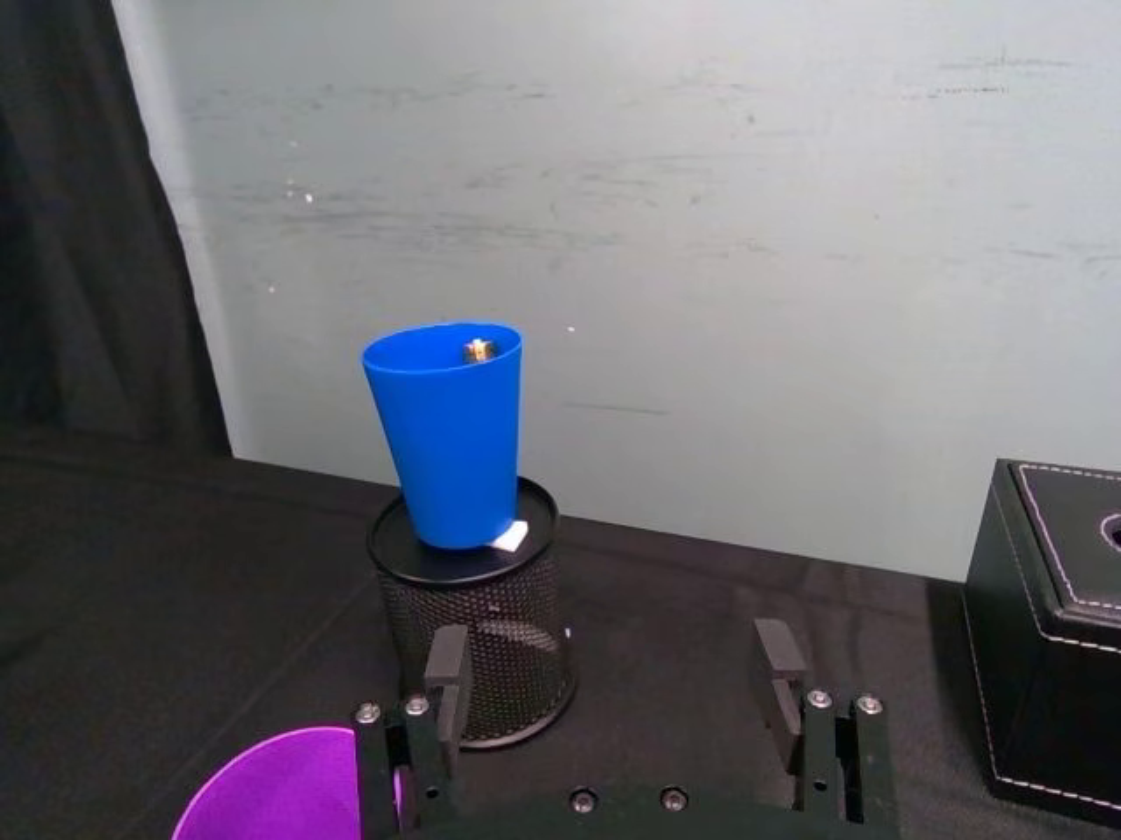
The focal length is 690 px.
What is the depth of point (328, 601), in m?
0.414
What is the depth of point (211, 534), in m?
0.488
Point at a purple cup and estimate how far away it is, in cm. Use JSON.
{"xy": [289, 788], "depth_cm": 23.0}
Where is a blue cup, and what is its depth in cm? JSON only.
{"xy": [445, 406], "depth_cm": 24.8}
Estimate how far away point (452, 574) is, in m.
0.272
